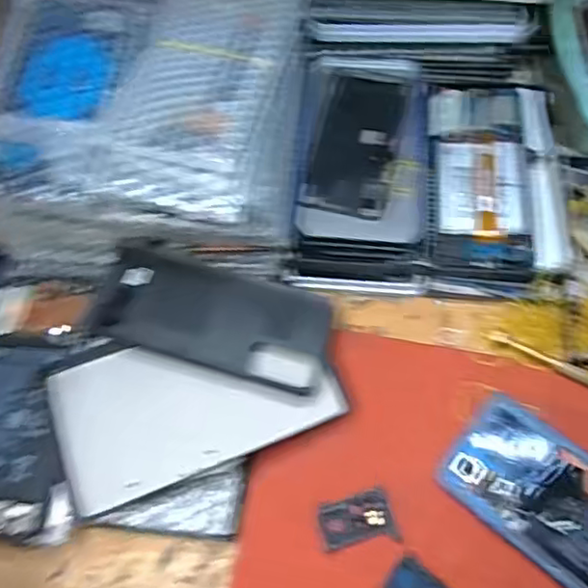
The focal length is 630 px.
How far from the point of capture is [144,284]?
428 millimetres

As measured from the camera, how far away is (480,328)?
1.433ft

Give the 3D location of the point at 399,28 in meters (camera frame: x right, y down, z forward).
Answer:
(0.082, -0.207, 0.471)

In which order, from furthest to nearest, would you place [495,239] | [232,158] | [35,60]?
[495,239]
[35,60]
[232,158]

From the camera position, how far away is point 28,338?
1.399 feet

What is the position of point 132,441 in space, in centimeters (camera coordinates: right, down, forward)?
(-9.7, 8.8, 39.5)

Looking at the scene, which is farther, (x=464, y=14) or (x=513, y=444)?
(x=464, y=14)

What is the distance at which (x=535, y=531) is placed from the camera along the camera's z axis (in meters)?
0.377

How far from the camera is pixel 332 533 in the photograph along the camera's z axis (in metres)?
0.388

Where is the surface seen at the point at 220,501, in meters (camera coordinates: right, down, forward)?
(-0.043, 0.121, 0.390)

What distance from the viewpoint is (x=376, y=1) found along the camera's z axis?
1.490ft

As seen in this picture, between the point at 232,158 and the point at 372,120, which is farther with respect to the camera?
the point at 372,120

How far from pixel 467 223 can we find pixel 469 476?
16.8 centimetres

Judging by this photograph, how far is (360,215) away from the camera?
0.452 m

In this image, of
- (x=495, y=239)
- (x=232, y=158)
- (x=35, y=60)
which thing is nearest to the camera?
(x=232, y=158)

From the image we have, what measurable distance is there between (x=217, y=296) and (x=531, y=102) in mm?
285

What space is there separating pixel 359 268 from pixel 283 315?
7.4 cm

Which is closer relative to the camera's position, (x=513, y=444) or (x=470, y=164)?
(x=513, y=444)

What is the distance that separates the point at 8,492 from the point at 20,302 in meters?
0.121

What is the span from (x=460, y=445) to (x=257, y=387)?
131 mm

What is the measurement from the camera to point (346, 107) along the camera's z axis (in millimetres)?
484

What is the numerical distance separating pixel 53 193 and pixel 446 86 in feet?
1.020

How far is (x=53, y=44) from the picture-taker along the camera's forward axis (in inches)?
15.71
